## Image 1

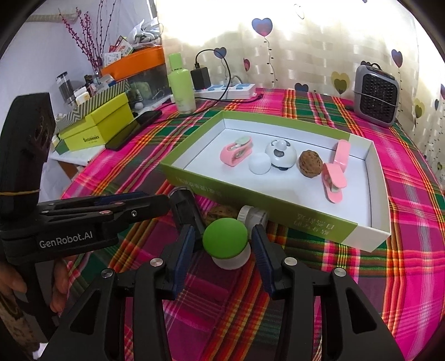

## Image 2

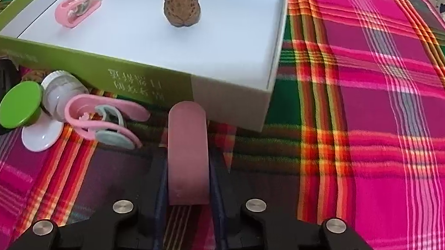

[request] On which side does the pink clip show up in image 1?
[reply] Right
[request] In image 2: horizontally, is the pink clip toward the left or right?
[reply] Left
